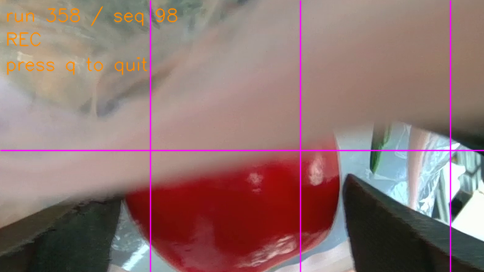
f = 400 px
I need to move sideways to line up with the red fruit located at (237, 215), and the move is 0.2 cm right.
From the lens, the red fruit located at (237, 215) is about 12.1 cm away.
